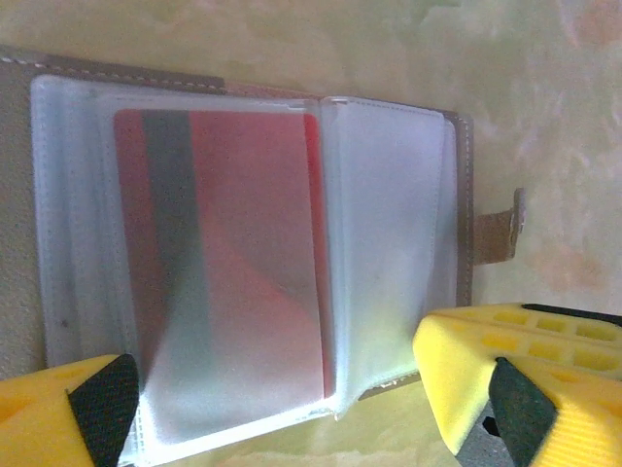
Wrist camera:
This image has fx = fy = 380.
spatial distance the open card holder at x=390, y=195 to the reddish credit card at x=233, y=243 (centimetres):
5.6
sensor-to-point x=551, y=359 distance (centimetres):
10.5
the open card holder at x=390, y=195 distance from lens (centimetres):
12.8
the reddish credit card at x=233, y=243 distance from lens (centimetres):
10.3
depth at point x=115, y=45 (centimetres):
9.9
